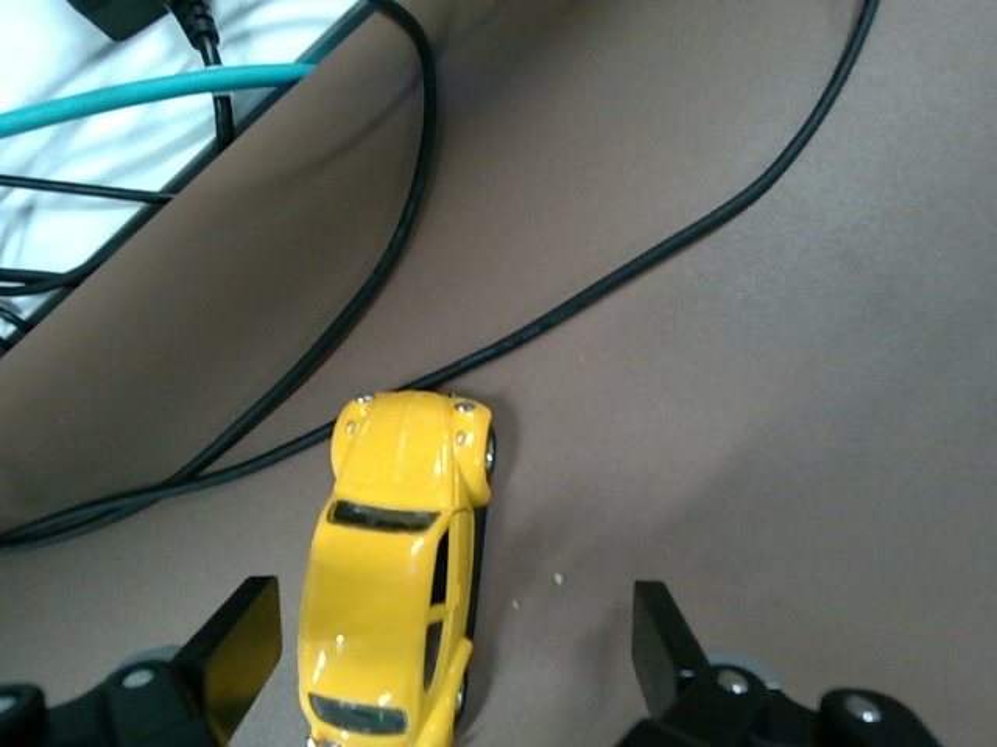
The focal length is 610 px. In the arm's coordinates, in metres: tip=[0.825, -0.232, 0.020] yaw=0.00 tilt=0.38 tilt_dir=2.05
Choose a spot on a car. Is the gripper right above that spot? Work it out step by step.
Car: at (393, 576)
Spot straight below the gripper: (466, 592)
Error right in the image ~ -0.015 m
Error up in the image ~ 0.006 m
Image right, in the arm's axes = (cos(yaw), sin(yaw)) = (cos(0.00), sin(0.00)) = (1.000, 0.000)
Image up, in the arm's axes = (-sin(yaw), cos(yaw)) = (0.000, 1.000)
Move = error right * image right + error up * image up = -0.015 * (1.000, 0.000) + 0.006 * (0.000, 1.000) = (-0.015, 0.006) m
Target = tip + move = (0.825, -0.232) + (-0.015, 0.006) = (0.810, -0.226) m
Length of the move = sqrt((-0.015)**2 + 0.006**2) = 0.016 m
Lined up (within 0.02 m)? 0.016 < 0.02, so yes
